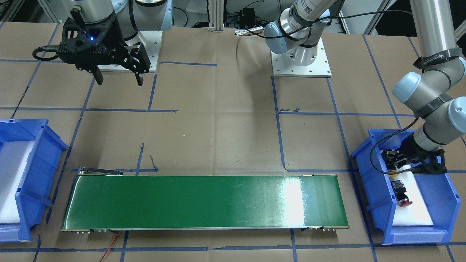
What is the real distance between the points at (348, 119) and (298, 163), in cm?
29.5
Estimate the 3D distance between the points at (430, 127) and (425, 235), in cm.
32.0
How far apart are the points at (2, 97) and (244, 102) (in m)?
0.916
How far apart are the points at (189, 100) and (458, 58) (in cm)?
83.3
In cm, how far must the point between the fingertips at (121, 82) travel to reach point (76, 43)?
17.8
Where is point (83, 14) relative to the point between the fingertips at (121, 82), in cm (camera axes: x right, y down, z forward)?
1.8, -7.6, -17.7
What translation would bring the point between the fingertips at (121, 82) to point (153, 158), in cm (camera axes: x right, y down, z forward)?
-1.2, 20.6, 27.6
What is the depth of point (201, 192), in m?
0.748
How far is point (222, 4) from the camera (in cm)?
107.6
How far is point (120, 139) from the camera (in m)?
0.896
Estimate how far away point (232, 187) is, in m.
0.759
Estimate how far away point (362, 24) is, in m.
2.537
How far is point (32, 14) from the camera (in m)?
2.435
